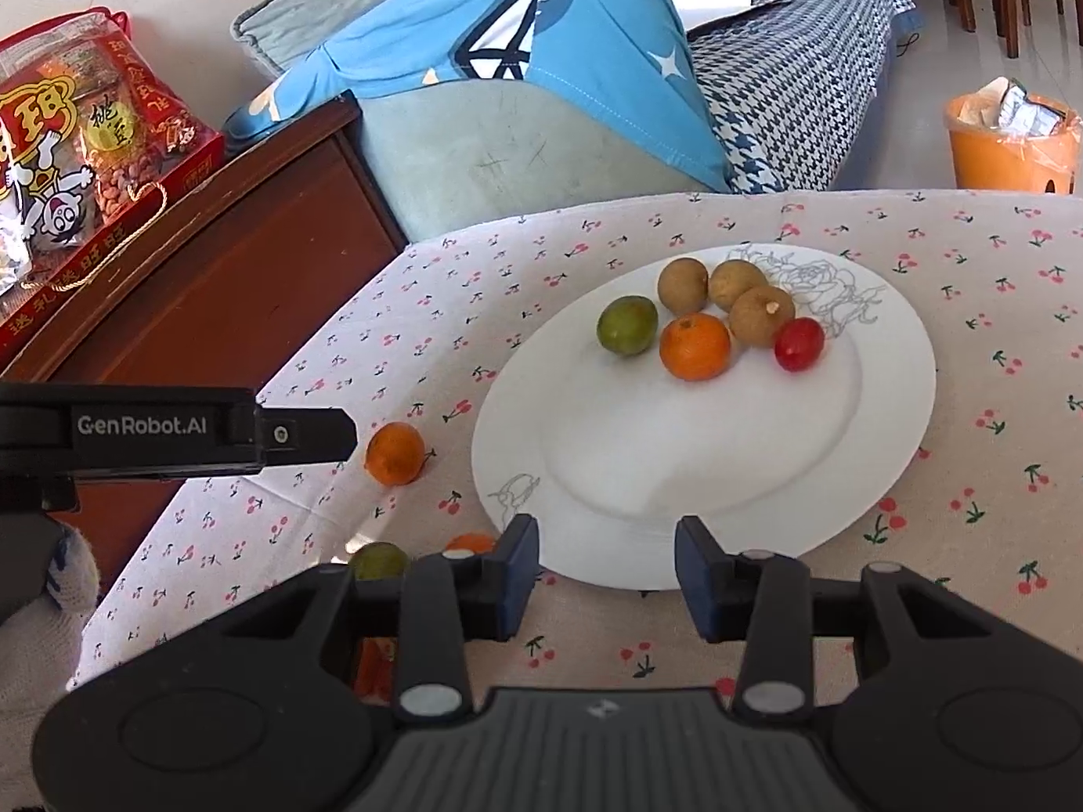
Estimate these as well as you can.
Question: Sweeping your gaze from the left side of the picture, which of the green fruit at (629, 322) or the cherry tomato at (798, 344) would you notice earlier?
Answer: the green fruit

Question: If this picture were rotated 180 degrees, would the cherry tomato at (798, 344) end up to the left or right of the green fruit at (629, 322)?
Answer: left

